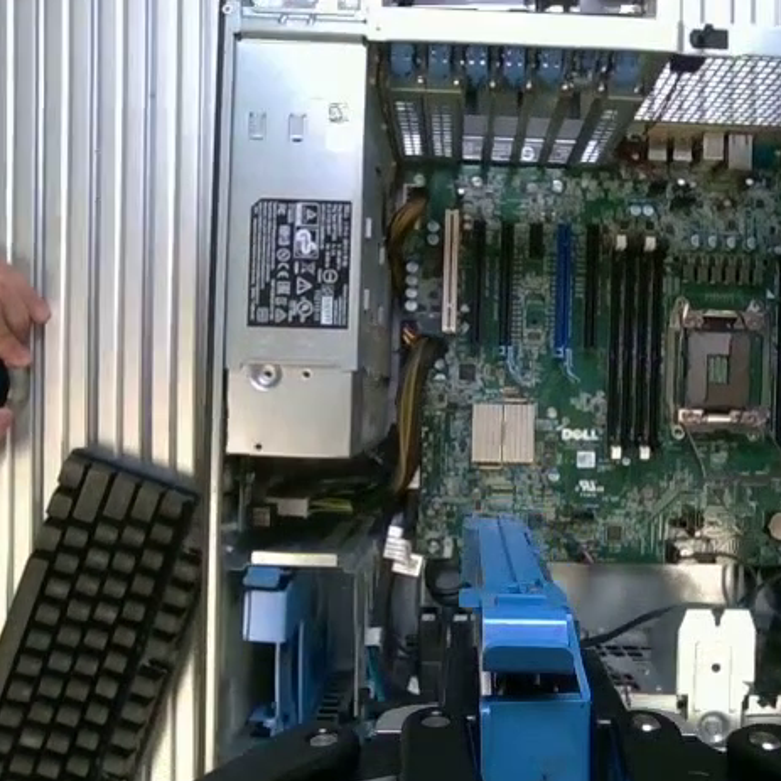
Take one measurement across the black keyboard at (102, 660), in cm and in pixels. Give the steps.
Actual span ≈ 12.1 cm
Edge pixels: (5, 624), (168, 685)
Apparent span = √((168 - 5)² + (685 - 624)²) = 174 px
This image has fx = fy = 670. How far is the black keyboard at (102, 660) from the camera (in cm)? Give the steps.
Depth = focal length · actual span / apparent span = 670 · 12.1 / 174 = 46.6 cm
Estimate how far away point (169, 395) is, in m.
0.50
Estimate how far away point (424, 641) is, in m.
0.43
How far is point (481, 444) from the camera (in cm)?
47.5
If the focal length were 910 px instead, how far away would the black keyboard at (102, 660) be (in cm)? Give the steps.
Depth = focal length · actual span / apparent span = 910 · 12.1 / 174 = 63.3 cm
